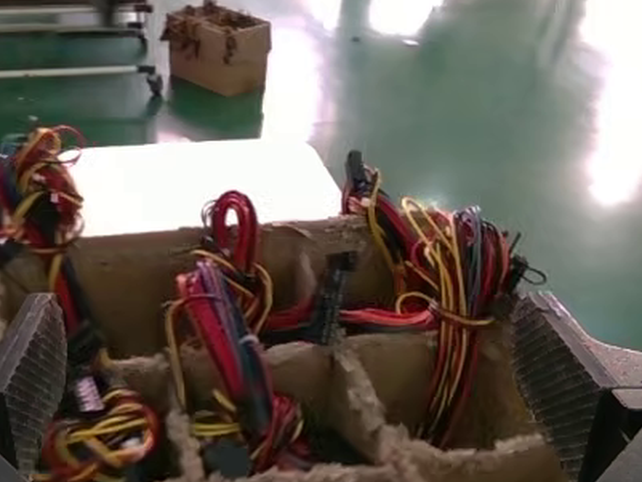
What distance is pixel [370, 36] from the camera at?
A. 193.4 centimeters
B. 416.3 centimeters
B. 416.3 centimeters
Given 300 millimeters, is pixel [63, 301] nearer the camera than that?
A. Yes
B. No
B. No
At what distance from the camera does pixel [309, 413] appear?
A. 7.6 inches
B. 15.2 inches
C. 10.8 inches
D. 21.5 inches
B. 15.2 inches
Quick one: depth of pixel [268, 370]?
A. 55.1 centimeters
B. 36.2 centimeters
B. 36.2 centimeters
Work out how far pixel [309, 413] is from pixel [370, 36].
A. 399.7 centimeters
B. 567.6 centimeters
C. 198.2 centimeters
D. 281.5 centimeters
A. 399.7 centimeters
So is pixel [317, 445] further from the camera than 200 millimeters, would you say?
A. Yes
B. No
A. Yes
